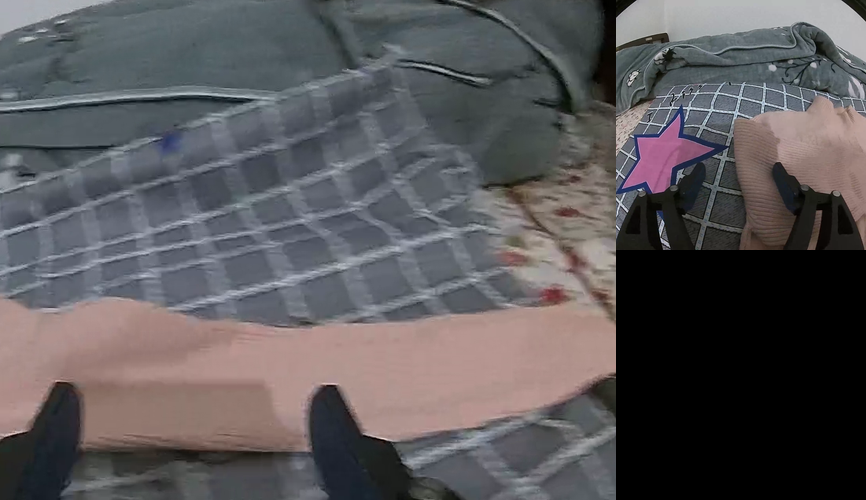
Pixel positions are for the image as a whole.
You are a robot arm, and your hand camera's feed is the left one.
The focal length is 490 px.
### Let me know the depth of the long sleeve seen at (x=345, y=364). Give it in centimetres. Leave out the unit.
25.1

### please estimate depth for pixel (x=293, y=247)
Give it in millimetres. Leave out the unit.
347

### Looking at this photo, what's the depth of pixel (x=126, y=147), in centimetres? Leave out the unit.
37.5

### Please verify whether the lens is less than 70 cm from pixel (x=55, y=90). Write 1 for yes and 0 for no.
1

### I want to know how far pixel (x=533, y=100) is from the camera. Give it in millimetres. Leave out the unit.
424

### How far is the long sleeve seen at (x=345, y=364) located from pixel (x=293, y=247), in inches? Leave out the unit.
4.7

